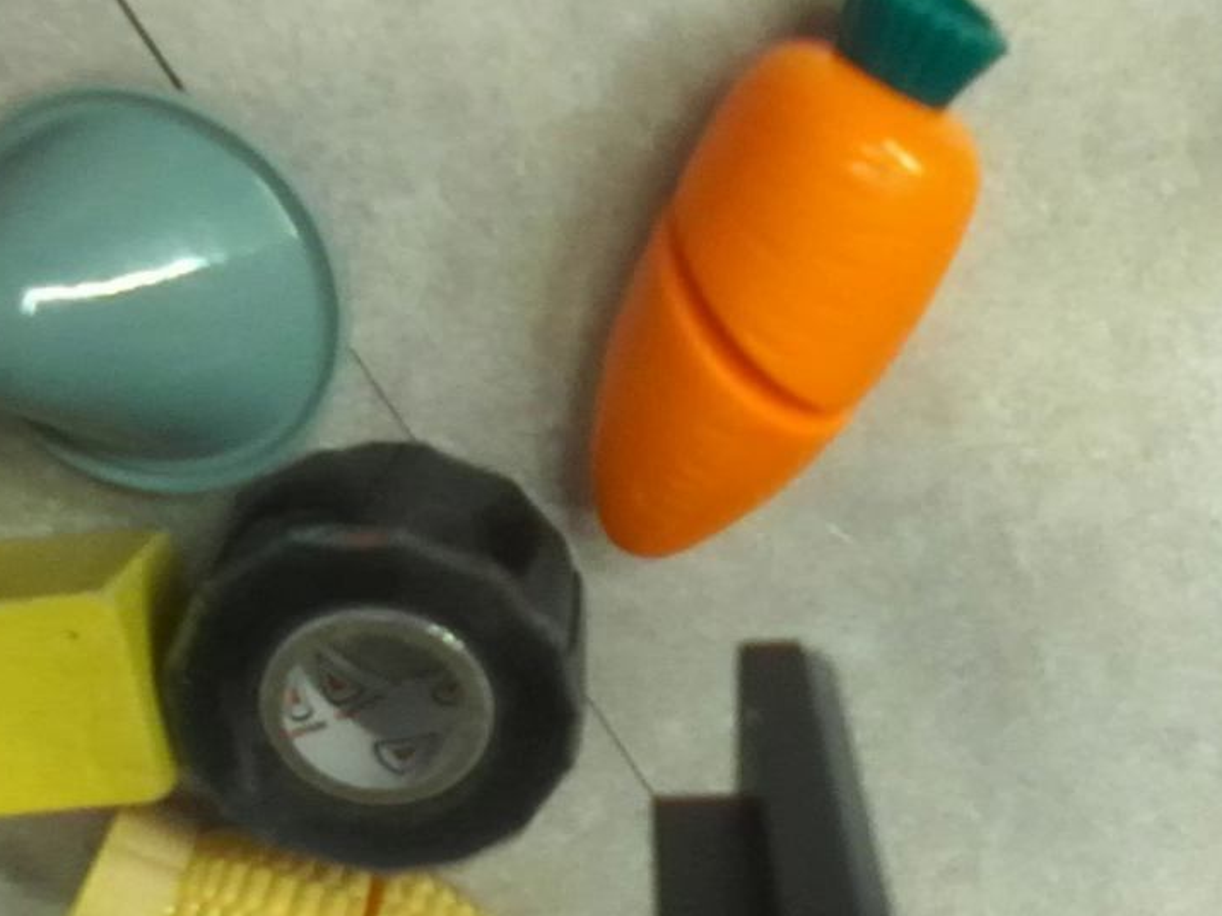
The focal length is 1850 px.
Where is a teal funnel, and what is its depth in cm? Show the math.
Pixel: (113, 301)
Opposite edges: (26, 419), (68, 93)
Span in the image = sqrt((68 - 26)**2 + (419 - 93)**2) = 329 px
Real span ~ 4.1 cm
Distance = focal length * real span / span in the image = 1850 * 4.1 / 329 = 23.1 cm
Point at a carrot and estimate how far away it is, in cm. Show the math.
Pixel: (819, 211)
Opposite edges: (669, 202), (911, 329)
Span in the image = sqrt((911 - 669)**2 + (329 - 202)**2) = 273 px
Real span ~ 3.3 cm
Distance = focal length * real span / span in the image = 1850 * 3.3 / 273 = 22.4 cm
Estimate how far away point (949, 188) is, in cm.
21.6
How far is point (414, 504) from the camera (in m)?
0.244
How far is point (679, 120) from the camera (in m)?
0.237
